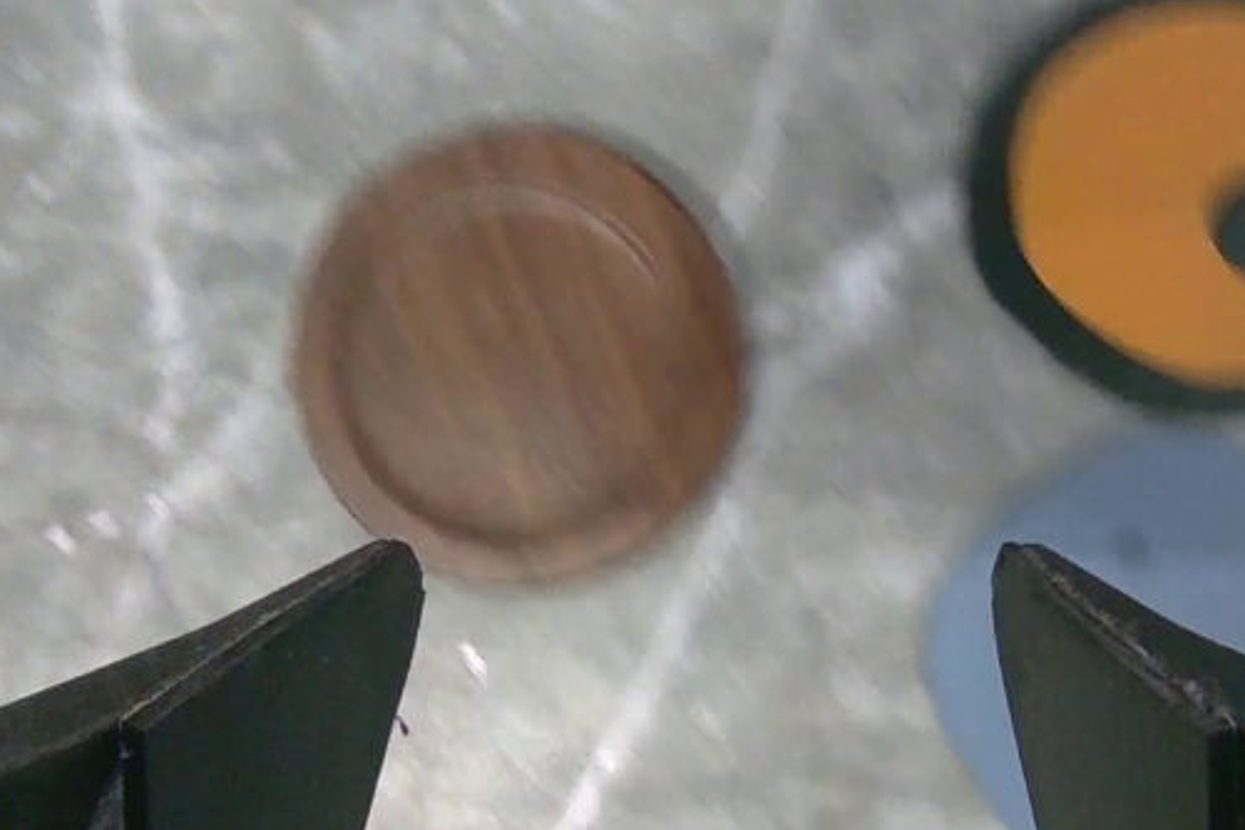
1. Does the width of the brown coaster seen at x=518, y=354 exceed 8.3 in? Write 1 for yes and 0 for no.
0
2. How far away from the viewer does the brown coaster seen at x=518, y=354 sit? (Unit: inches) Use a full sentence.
The depth of the brown coaster seen at x=518, y=354 is 8.3 in.
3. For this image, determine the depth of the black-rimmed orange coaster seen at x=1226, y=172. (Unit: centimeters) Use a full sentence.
The distance between the lens and the black-rimmed orange coaster seen at x=1226, y=172 is 19.8 cm.
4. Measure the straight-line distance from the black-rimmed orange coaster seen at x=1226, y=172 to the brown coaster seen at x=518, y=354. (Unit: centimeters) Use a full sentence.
Measured in 3D, the distance from the black-rimmed orange coaster seen at x=1226, y=172 to the brown coaster seen at x=518, y=354 is 13.8 cm.
